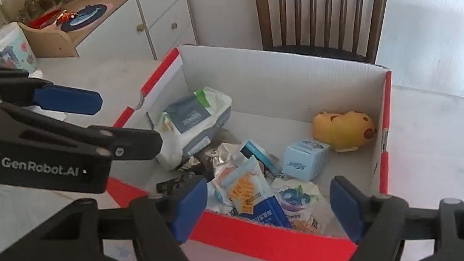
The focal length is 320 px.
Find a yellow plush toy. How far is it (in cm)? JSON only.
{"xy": [348, 131], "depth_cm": 35.9}
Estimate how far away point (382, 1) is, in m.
0.92
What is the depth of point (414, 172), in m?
0.36
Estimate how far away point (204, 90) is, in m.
0.38
